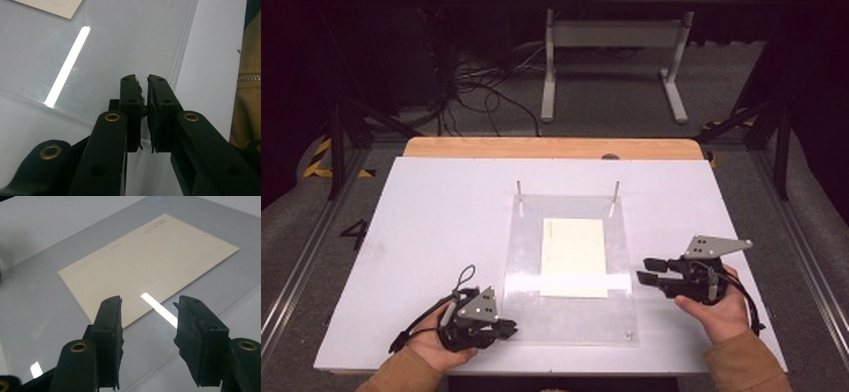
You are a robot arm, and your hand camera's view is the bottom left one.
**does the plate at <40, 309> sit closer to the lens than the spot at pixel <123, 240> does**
yes

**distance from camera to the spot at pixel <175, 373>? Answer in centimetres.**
Depth: 15.9 centimetres.

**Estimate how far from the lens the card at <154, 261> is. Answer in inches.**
It's about 9.9 inches away.

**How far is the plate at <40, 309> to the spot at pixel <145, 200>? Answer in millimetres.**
Roughly 258 millimetres.

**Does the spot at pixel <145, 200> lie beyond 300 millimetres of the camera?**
yes

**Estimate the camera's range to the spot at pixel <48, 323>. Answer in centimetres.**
Roughly 21.8 centimetres.

